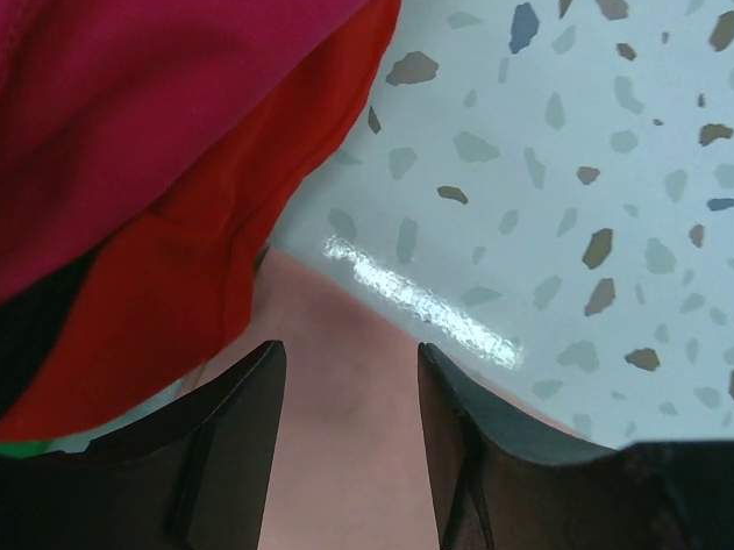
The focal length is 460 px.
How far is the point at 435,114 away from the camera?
189mm

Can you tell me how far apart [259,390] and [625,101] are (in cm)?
20.1

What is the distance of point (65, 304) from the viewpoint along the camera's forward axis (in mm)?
107

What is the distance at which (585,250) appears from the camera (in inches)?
8.09

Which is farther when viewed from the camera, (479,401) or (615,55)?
(615,55)

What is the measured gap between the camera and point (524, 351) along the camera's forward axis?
0.204m

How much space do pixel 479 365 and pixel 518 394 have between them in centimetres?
2.4

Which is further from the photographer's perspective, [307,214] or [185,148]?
[307,214]

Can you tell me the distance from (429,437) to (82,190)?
0.102 meters

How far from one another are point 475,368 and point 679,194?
0.129 m

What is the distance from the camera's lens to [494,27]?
191mm

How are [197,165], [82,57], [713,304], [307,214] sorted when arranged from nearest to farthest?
[82,57] < [197,165] < [307,214] < [713,304]

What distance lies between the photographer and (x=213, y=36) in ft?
0.299

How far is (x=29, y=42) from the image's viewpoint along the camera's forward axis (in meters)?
0.080

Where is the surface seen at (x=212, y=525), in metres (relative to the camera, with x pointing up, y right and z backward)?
(-0.044, -0.027, -0.079)

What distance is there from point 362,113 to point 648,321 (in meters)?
0.166

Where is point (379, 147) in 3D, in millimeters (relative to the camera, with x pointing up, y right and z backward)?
(53, 5, -187)

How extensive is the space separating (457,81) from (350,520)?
0.639 ft

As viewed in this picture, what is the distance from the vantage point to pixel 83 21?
8.3cm

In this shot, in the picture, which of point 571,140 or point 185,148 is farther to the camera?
point 571,140

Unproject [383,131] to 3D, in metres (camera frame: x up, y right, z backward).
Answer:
(0.059, 0.007, -0.186)

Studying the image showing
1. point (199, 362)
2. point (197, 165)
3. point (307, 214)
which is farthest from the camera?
point (307, 214)

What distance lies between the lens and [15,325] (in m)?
0.104
